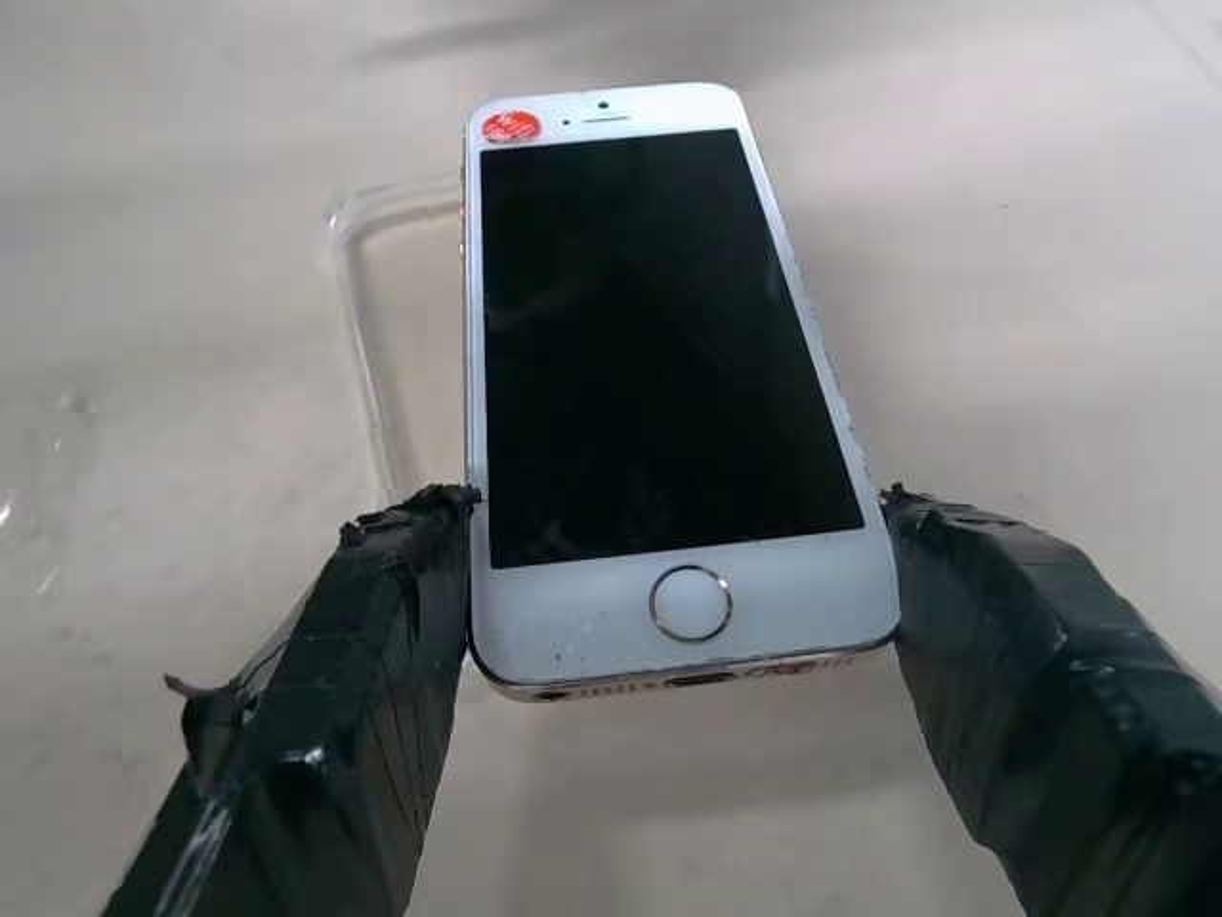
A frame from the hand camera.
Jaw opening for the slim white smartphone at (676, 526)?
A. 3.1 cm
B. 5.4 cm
B

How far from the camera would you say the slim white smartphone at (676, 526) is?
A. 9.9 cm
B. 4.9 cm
A

